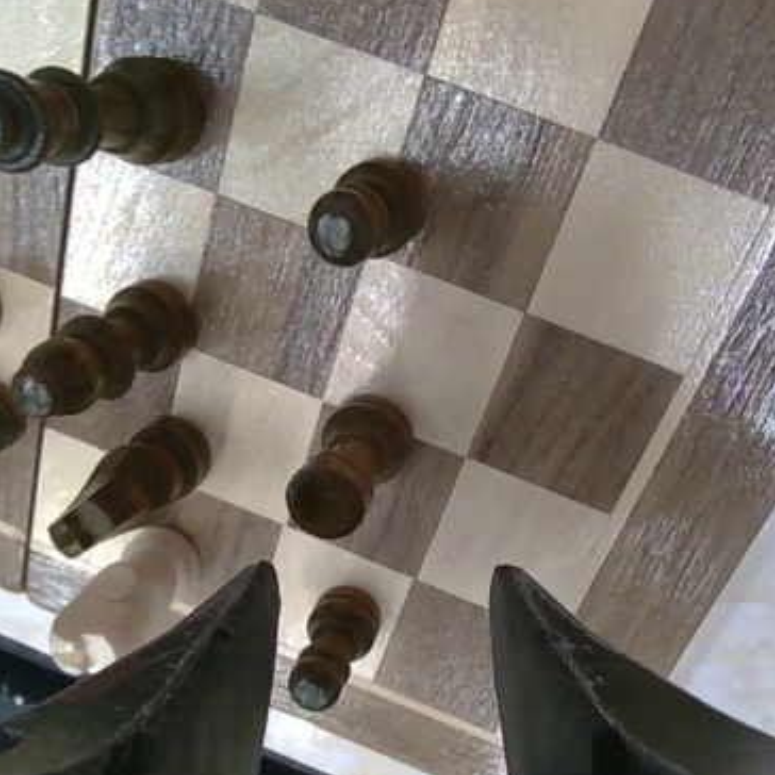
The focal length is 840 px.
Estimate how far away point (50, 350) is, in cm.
13.1
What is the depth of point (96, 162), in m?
0.153
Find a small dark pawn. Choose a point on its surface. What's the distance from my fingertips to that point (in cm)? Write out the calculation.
Where the fingertips would meet: at (383, 586), depth: about 14.9 cm
Small dark pawn: at (331, 644), depth: about 16.9 cm
Ahead = object depth - fingertip depth = 16.9 - 14.9 = 2.0 cm
Right of the fingertips: about -1.1 cm
Down from the fingertips: about 1.4 cm
Distance = sqrt(ahead^2 + right^2 + down^2) = sqrt(2.0^2 + (-1.1)^2 + 1.4^2) = 2.7 cm
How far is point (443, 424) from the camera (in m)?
0.160
